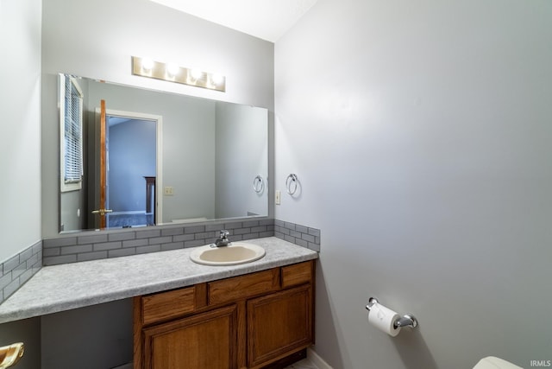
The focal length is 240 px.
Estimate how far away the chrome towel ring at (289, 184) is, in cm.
200.4
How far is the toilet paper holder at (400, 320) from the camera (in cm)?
113.9
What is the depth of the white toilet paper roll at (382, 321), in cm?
116.3
